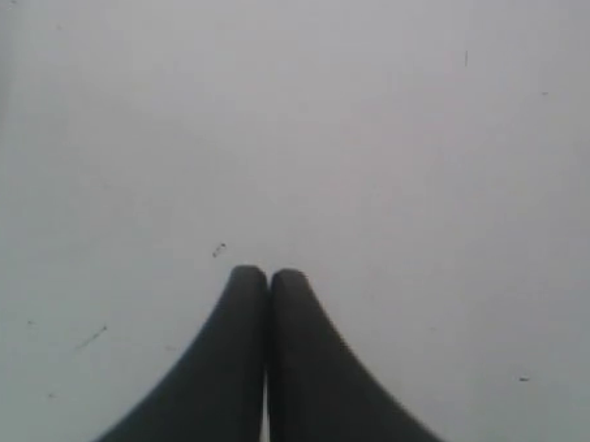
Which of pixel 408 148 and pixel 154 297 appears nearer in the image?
pixel 154 297

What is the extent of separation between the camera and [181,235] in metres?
0.30

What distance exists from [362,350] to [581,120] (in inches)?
6.78

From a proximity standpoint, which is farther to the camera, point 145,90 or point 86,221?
point 145,90

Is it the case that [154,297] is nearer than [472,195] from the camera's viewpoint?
Yes

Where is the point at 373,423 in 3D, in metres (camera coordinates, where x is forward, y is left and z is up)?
(0.076, -0.009, -0.023)

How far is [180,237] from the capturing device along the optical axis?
11.85 inches

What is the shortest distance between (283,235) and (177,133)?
7.4 centimetres

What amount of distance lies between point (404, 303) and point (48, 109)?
19.7cm

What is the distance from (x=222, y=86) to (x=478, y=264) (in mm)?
155

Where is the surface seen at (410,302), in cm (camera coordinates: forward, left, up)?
(30.4, -5.4, -3.7)

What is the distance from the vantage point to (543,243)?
320 mm

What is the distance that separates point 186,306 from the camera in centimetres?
29.2

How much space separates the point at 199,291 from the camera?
0.965 feet

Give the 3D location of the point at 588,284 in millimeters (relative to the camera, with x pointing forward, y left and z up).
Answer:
(316, -139, -30)

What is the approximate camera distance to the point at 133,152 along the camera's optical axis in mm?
311

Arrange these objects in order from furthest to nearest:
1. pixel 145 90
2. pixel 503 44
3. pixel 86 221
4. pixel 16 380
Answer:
pixel 503 44 > pixel 145 90 > pixel 86 221 > pixel 16 380

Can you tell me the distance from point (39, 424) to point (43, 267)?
0.217 ft

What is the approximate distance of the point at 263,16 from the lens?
0.34 metres

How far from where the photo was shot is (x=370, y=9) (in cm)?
35.3

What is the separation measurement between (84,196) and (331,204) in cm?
11.8

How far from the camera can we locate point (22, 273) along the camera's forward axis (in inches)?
11.33

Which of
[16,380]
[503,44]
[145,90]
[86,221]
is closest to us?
[16,380]
